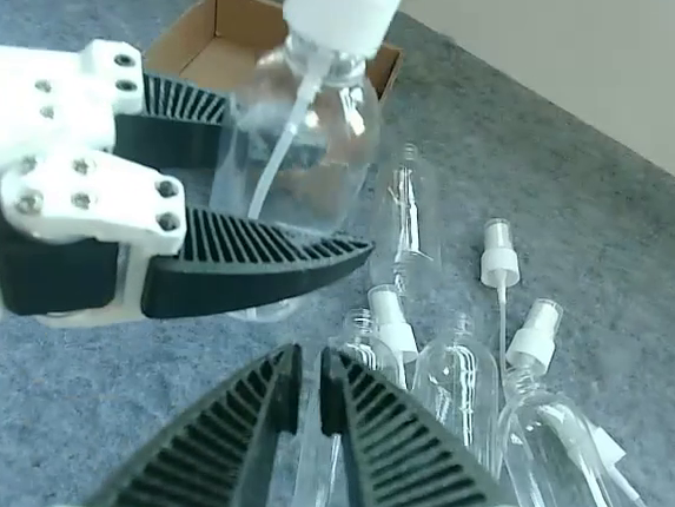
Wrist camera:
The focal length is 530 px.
1. Tell me how much more distant the surface at (614, 41) is than the surface at (401, 327).
Options: 0.069 meters | 0.141 meters
0.141 meters
2. Tell me how much more distant the surface at (409, 374) is than the surface at (295, 219).
Options: 0.136 meters | 0.069 meters
0.136 meters
3. Tell me how much more distant the surface at (191, 376) is than the surface at (348, 168).
Options: 0.233 meters | 0.120 meters | 0.062 meters
0.120 meters
